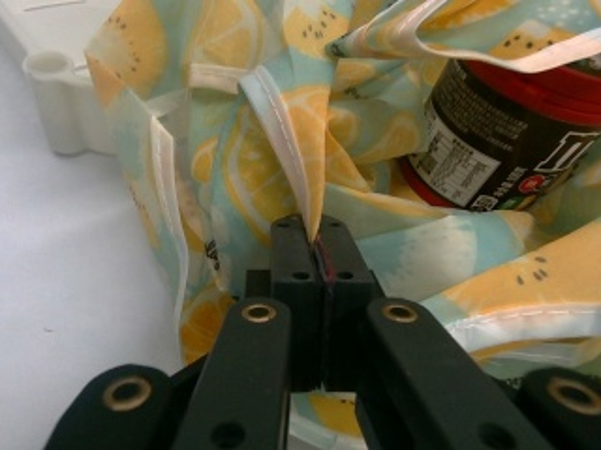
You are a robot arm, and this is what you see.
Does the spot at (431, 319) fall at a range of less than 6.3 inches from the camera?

yes

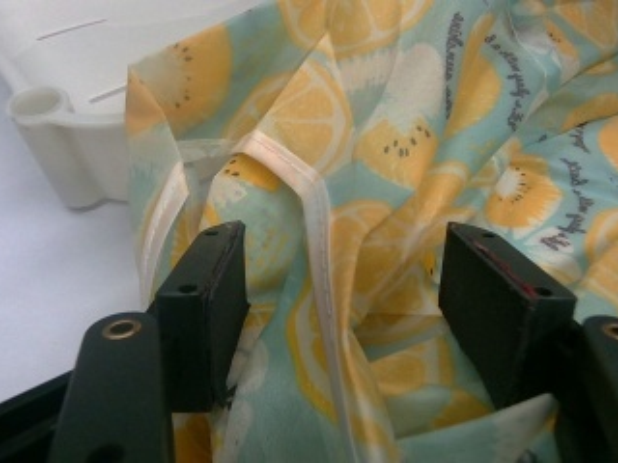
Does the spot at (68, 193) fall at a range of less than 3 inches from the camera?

no

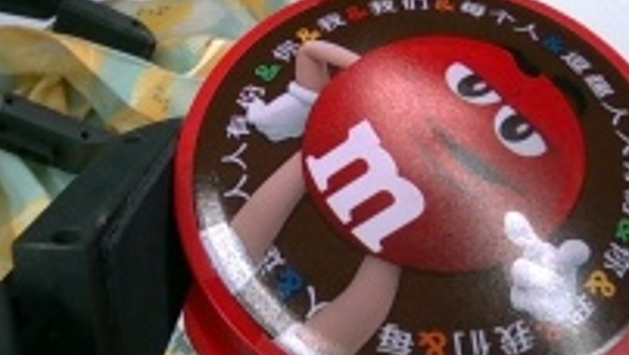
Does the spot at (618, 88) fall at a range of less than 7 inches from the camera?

yes

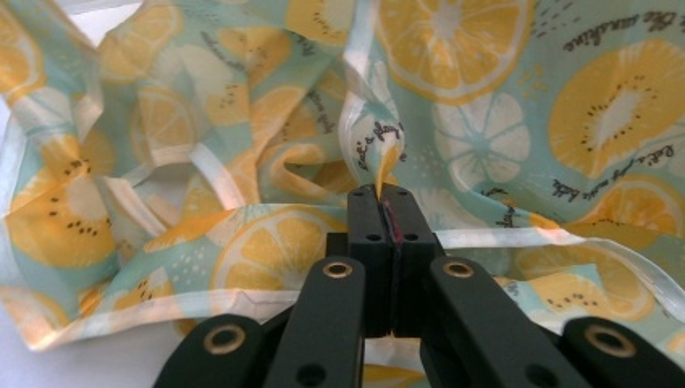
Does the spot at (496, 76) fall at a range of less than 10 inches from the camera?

yes

